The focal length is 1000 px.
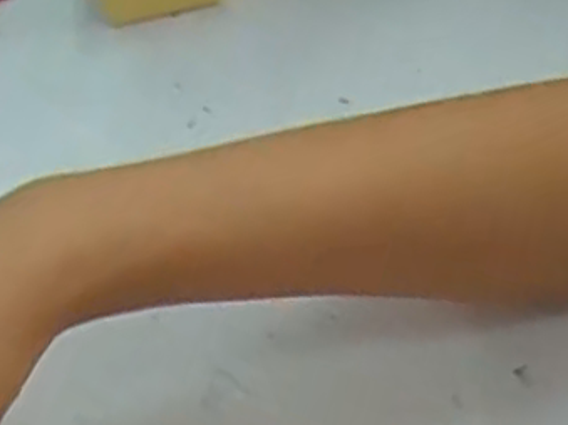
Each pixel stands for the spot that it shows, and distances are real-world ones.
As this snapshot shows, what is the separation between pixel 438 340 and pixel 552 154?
0.078 metres

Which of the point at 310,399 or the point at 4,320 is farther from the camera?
the point at 310,399

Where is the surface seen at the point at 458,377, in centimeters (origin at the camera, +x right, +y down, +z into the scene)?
(5.7, 5.4, 33.0)

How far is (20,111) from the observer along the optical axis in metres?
0.462

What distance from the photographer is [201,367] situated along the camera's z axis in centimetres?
35.3

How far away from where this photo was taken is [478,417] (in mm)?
322

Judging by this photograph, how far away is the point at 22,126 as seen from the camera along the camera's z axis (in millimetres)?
456

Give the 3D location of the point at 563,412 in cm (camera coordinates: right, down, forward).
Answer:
(8.9, 6.3, 31.9)

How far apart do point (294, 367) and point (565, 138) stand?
0.394 ft

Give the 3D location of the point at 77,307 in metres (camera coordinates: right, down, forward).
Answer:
(-0.051, 0.023, 0.265)

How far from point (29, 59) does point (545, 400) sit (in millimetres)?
294

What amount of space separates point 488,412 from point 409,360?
31mm

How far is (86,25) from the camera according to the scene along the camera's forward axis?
0.496 metres

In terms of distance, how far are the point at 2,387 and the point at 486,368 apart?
15.2 cm

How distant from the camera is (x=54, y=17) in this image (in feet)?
1.658

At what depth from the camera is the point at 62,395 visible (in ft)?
1.158

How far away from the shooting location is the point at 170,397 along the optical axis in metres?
0.350

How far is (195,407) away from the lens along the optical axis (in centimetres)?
34.6

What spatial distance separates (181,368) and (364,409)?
0.066 m
